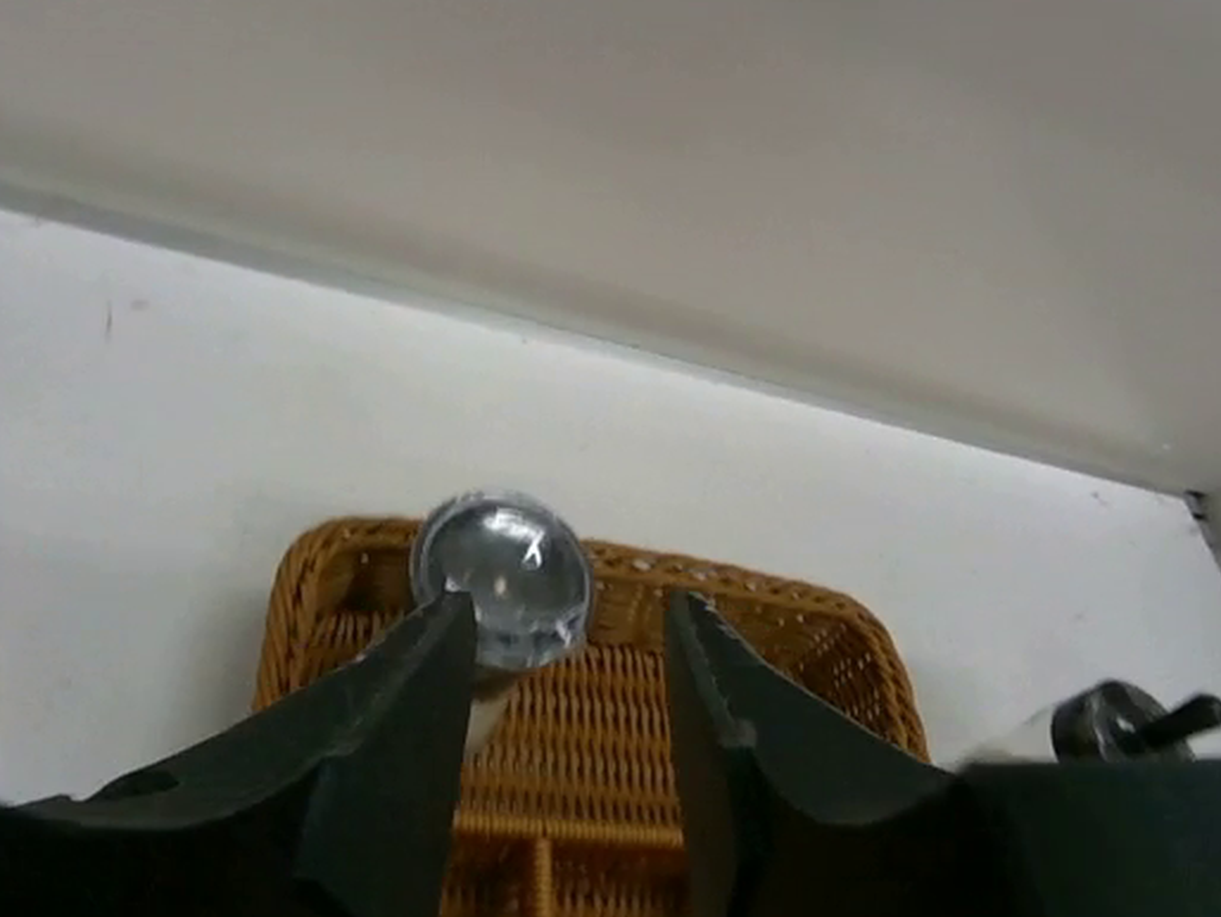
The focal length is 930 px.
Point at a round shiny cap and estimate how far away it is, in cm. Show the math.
Pixel: (495, 545)
Edge pixels: (439, 509), (573, 647)
Span in pixels = √((573 - 439)² + (647 - 509)²) = 192 px
Actual span ≈ 6.2 cm
Depth = focal length × actual span / span in pixels = 930 × 6.2 / 192 = 30.0 cm
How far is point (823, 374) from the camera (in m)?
0.66
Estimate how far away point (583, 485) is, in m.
0.52
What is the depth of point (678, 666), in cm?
12.1
